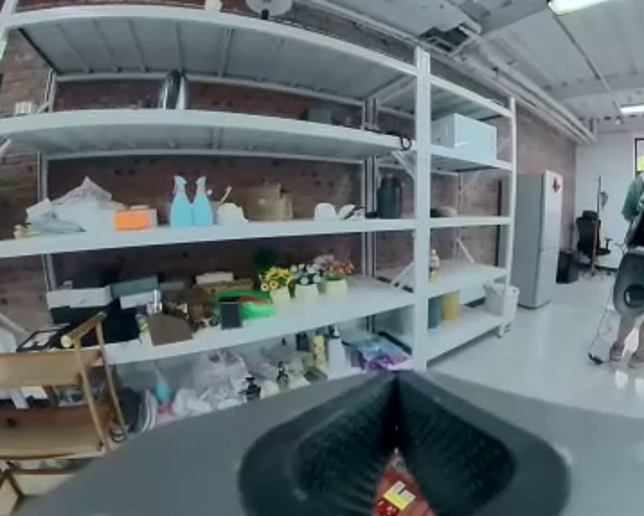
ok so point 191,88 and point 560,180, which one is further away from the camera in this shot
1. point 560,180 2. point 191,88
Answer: 1
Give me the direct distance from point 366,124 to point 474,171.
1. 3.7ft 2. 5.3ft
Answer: 1
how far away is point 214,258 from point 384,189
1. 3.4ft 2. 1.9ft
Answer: 1
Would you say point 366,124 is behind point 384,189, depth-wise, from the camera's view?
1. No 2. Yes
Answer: 2
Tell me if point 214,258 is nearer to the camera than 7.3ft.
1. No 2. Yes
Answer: 2
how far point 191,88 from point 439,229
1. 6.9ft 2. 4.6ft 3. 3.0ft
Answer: 1
